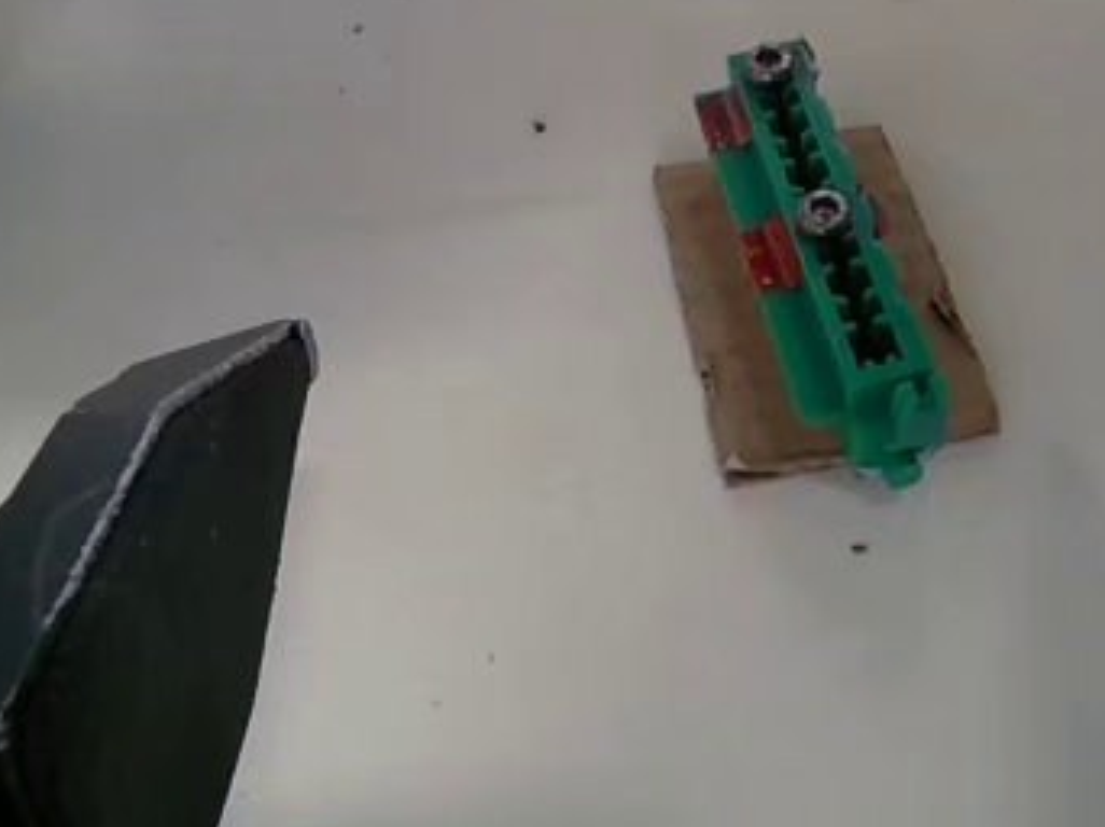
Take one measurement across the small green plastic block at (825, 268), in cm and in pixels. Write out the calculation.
Physical size ≈ 1.3 cm
Endpoints: (761, 293), (882, 246)
Size in pixels = √((882 - 761)² + (293 - 246)²) = 130 px
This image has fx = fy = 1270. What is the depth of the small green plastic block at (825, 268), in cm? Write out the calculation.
Depth = focal length · physical size / size in pixels = 1270 · 1.3 / 130 = 12.7 cm
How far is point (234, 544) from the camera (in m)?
0.083
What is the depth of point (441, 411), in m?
0.133
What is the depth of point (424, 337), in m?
0.139
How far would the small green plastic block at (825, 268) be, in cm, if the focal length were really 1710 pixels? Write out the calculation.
Depth = focal length · physical size / size in pixels = 1710 · 1.3 / 130 = 17.1 cm
